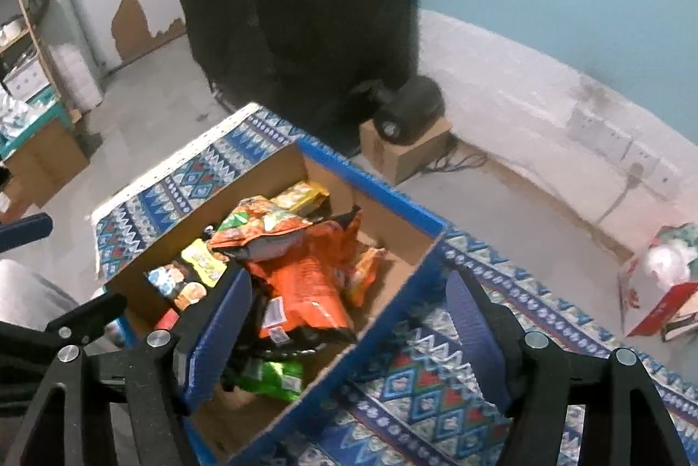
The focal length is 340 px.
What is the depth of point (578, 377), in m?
0.063
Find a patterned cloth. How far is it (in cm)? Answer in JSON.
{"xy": [395, 458], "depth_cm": 24.6}
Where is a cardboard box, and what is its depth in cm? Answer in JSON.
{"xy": [395, 162], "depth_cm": 92.5}
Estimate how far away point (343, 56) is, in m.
0.798
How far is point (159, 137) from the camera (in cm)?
127.8
